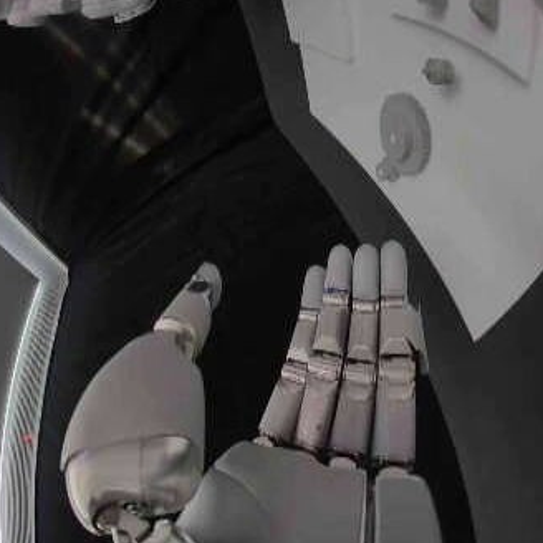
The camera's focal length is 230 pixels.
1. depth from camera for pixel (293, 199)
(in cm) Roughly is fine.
93 cm
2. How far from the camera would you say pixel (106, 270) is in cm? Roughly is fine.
110 cm
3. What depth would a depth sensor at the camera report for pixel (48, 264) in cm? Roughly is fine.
111 cm
